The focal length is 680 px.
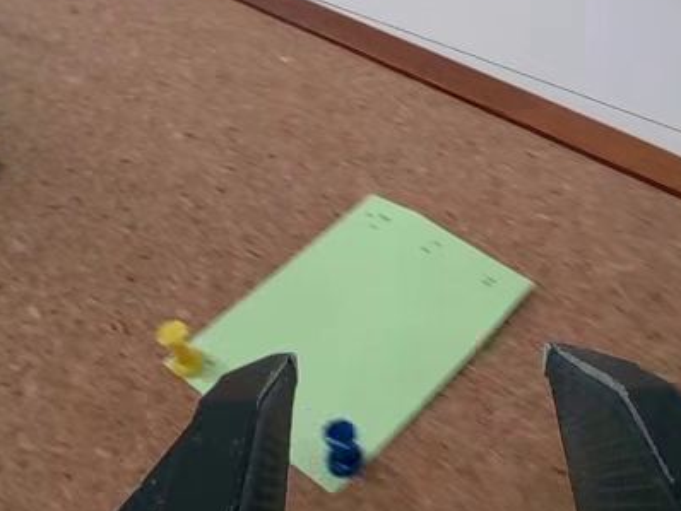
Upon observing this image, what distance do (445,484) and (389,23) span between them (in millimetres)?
228

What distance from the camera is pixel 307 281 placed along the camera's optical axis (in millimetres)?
171

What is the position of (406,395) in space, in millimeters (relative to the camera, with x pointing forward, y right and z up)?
(146, 14, -31)

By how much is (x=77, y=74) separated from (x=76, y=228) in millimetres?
84

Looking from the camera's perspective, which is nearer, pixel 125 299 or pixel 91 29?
pixel 125 299

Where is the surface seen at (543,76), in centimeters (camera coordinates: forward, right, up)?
(27.7, 8.3, 7.3)

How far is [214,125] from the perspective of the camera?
22.2 centimetres

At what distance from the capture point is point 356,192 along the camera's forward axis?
0.650ft

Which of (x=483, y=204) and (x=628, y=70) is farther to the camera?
(x=628, y=70)

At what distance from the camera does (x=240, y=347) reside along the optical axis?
155 millimetres

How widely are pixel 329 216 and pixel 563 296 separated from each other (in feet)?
0.219

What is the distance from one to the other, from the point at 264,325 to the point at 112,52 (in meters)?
0.149

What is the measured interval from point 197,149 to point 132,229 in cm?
3.9

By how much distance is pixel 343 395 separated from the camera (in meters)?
0.146

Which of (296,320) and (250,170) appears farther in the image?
(250,170)

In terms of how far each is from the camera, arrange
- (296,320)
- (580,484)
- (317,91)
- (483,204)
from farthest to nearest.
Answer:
(317,91) > (483,204) > (296,320) > (580,484)

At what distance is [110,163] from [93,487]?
108 millimetres

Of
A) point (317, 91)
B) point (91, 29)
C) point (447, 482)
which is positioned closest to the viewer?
point (447, 482)

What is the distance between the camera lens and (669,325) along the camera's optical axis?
0.532 ft

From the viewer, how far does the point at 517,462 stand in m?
0.134

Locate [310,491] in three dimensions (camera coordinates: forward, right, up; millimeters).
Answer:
(130, -6, -47)

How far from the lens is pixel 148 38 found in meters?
0.264

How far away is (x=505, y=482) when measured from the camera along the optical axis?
131 mm
